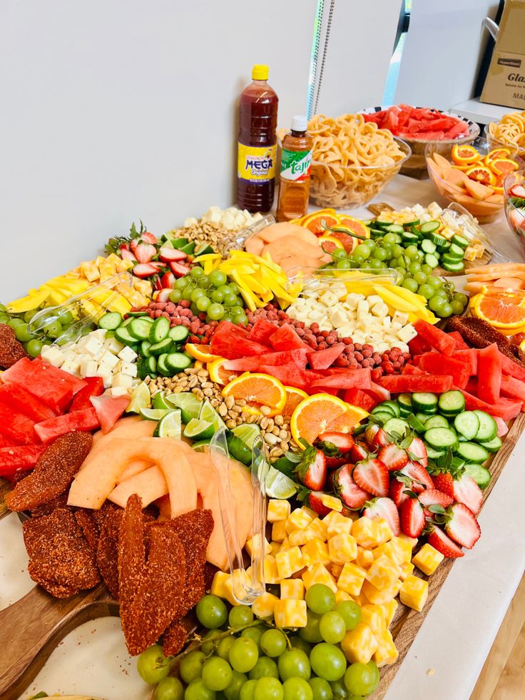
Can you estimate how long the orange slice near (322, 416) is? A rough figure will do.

8 cm

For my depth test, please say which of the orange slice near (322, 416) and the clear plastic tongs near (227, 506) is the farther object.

The orange slice

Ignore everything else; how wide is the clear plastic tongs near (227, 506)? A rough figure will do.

4 cm

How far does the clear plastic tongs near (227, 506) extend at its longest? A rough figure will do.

17 cm

